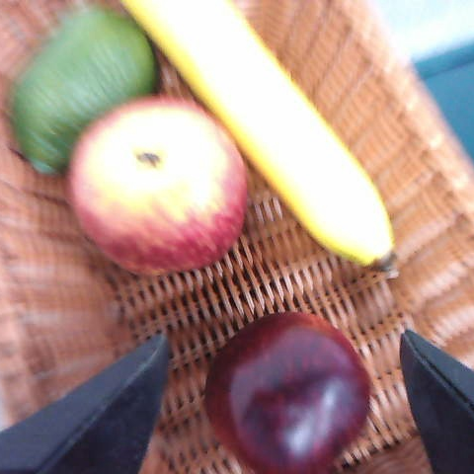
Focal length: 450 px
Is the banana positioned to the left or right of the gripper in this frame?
left
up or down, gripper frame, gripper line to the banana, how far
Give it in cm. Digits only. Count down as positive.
-4.8
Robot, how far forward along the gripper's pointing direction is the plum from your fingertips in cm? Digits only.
1.7
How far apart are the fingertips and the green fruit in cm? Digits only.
15.2
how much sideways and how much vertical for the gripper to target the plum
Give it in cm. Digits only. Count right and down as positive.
(0.0, 2.8)
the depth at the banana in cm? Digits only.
20.4
